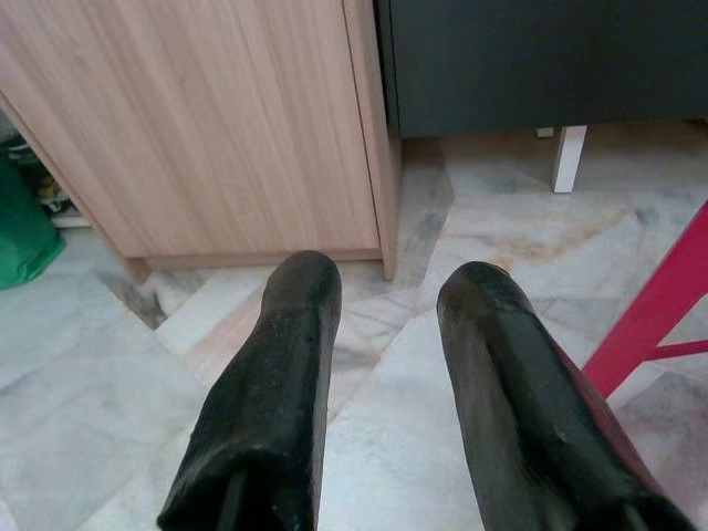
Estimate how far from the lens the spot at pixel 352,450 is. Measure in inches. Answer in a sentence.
The z-distance from the camera to the spot at pixel 352,450 is 26.4 inches.
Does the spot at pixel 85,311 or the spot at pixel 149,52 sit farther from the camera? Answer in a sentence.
Of the spot at pixel 85,311 and the spot at pixel 149,52, the one with the larger depth is the spot at pixel 85,311.
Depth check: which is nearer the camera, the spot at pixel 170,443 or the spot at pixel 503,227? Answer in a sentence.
Of the two, the spot at pixel 170,443 and the spot at pixel 503,227, the one nearest the camera is the spot at pixel 170,443.
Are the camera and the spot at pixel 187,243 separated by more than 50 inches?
nope
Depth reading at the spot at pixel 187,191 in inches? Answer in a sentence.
Along the camera's viewing axis, the spot at pixel 187,191 is 30.7 inches out.
